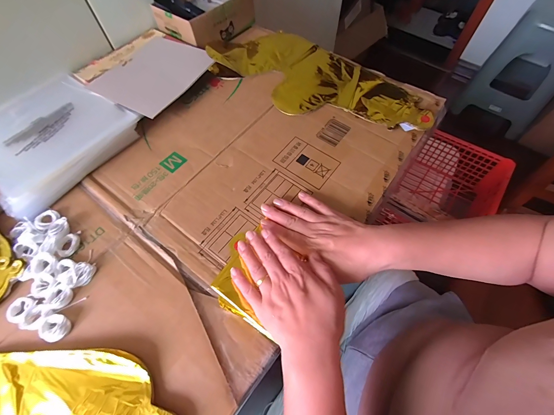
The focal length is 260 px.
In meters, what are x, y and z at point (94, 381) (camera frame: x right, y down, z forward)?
(-0.189, 0.180, 0.272)

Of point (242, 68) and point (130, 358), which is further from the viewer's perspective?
point (242, 68)

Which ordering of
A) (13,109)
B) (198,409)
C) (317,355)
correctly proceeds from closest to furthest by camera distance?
(317,355)
(198,409)
(13,109)

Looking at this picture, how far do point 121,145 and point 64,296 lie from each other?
24.3 centimetres

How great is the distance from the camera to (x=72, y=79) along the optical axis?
49.8 centimetres

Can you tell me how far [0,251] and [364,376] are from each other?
509 millimetres

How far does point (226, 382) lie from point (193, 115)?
413 millimetres

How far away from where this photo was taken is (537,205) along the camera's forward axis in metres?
0.78

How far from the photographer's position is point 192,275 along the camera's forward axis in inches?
13.33

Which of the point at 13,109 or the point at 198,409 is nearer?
the point at 198,409

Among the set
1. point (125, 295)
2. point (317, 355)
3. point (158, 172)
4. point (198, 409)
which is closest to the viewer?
point (317, 355)

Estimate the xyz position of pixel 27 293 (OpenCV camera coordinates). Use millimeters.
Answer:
(-305, 105, 321)

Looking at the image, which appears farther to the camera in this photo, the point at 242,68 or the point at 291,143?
the point at 242,68

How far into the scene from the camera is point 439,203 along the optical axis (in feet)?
2.81

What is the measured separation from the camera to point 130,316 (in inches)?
12.34

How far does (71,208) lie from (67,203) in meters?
0.01

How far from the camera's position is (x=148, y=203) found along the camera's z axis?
389 millimetres

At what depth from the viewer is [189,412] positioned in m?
0.27

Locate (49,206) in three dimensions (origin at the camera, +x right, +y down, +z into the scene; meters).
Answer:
(-0.333, -0.002, 0.385)

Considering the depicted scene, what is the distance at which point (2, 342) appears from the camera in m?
0.30

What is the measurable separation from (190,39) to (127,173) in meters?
0.32

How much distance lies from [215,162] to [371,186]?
0.25 metres

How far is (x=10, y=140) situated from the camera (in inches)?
16.74
